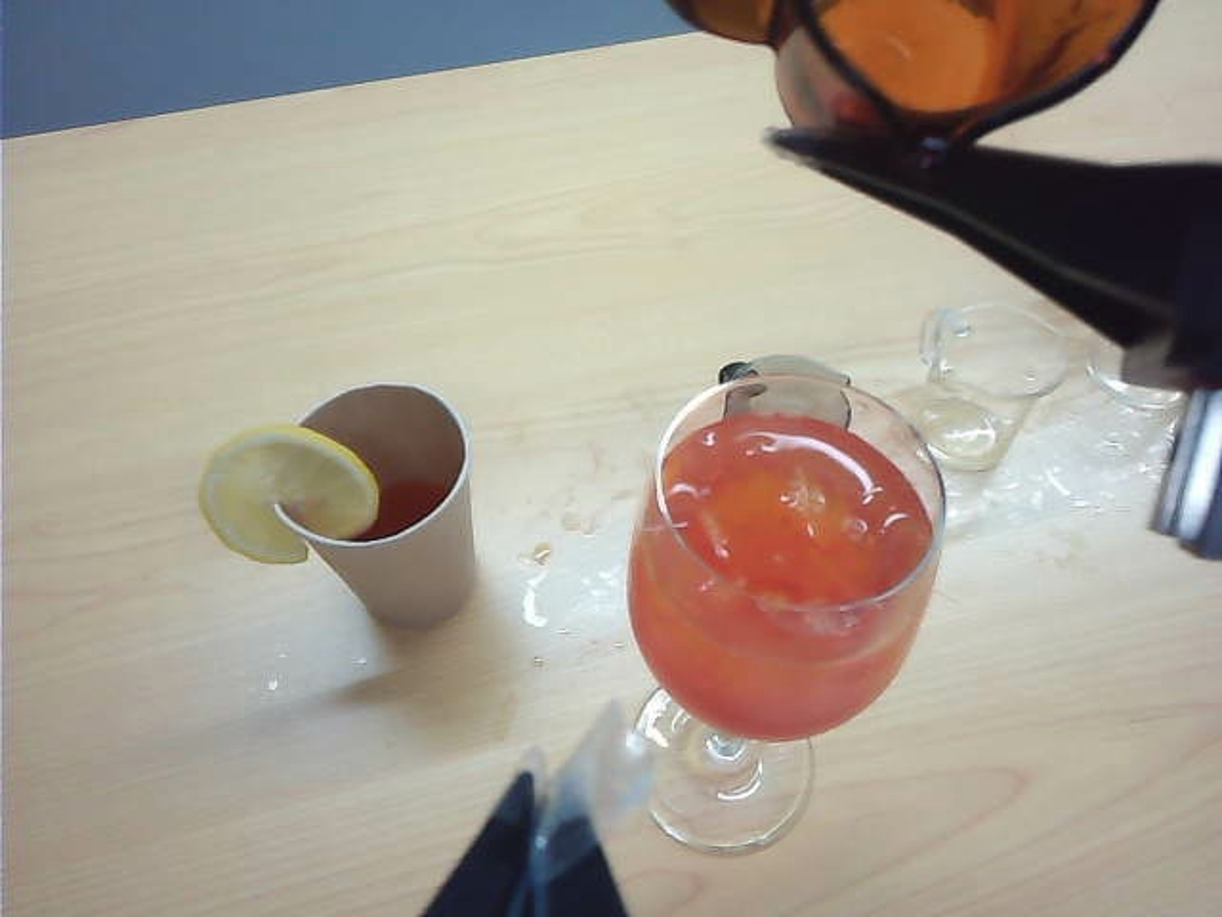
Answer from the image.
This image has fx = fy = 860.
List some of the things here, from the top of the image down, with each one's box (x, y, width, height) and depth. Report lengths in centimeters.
- wine glass: [628, 374, 317, 478], 20.7 cm
- paper cup: [279, 384, 196, 243], 34.2 cm
- lemon slice: [199, 424, 179, 140], 32.4 cm

